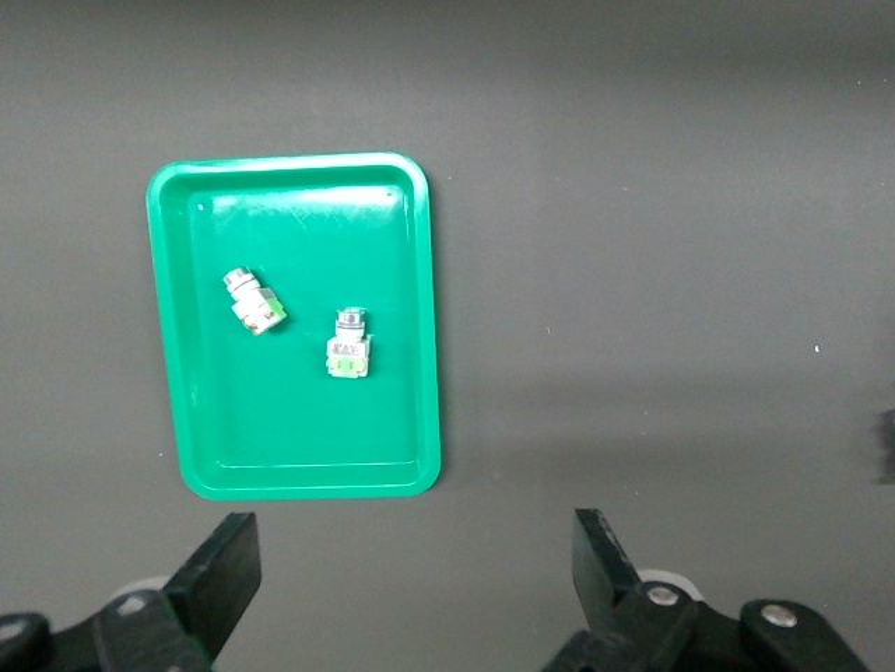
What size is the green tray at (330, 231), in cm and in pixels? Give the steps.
True span ~ 32.6 cm
Opposite edges: (286, 158), (301, 497)
Span in pixels = sqrt((301 - 286)**2 + (497 - 158)**2) = 339 px
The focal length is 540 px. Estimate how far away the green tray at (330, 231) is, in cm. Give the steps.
Distance = focal length * true span / span in pixels = 540 * 32.6 / 339 = 51.9 cm
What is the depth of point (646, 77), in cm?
49.8
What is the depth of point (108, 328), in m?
0.551
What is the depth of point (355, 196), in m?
0.523
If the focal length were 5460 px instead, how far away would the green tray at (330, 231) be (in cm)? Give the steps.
Distance = focal length * true span / span in pixels = 5460 * 32.6 / 339 = 525.1 cm
